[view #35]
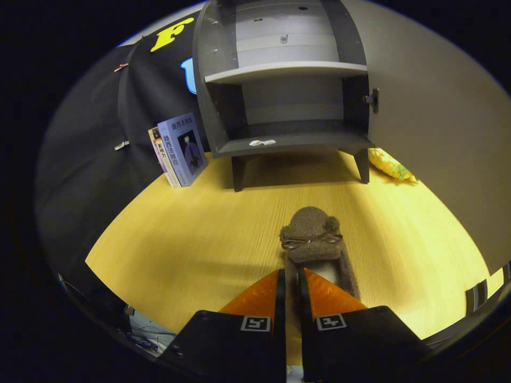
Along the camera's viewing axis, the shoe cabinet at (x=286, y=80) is forty-six centimetres out.
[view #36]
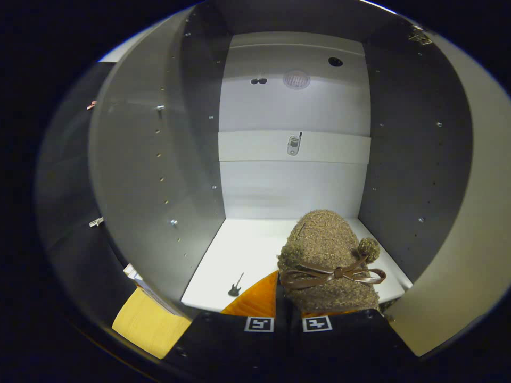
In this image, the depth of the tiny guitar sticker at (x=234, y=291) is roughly twenty centimetres.
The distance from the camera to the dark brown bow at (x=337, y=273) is ten centimetres.
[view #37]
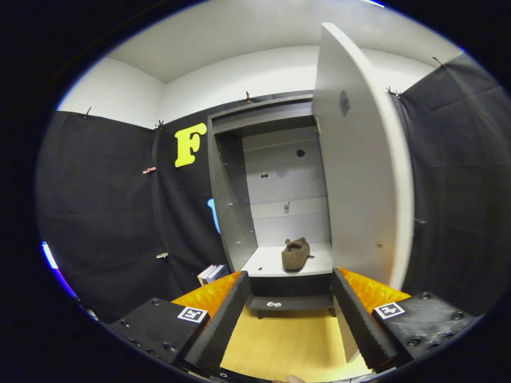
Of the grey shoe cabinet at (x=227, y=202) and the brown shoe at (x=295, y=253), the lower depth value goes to the brown shoe.
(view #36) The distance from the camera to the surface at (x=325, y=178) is thirty-seven centimetres.
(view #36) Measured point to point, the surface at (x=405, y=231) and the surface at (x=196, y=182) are thirty-six centimetres apart.
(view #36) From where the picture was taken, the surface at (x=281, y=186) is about thirty-nine centimetres away.
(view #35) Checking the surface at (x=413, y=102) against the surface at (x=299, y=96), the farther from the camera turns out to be the surface at (x=299, y=96).
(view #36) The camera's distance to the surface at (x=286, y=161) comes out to thirty-seven centimetres.
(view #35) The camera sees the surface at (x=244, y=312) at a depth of eight centimetres.
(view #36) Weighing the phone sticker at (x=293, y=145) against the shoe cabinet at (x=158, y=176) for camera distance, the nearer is the shoe cabinet.
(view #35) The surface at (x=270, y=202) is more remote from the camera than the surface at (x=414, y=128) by twenty-four centimetres.
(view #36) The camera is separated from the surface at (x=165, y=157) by nineteen centimetres.
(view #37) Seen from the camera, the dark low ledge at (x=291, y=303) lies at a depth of fifty-two centimetres.
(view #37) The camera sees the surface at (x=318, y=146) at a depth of seventy-two centimetres.
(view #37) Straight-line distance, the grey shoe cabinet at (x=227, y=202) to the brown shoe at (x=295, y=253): twenty-nine centimetres.
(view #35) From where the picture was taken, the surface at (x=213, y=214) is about thirty-eight centimetres away.
